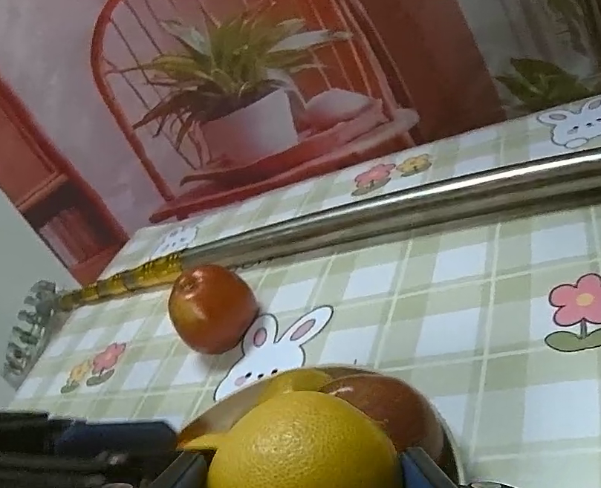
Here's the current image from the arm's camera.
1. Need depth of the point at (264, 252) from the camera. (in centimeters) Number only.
47
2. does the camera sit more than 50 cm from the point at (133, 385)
No.
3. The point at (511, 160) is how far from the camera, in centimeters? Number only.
42
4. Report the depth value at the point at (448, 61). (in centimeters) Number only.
66
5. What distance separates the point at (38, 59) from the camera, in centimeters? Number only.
77
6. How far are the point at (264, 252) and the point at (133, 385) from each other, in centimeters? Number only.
16
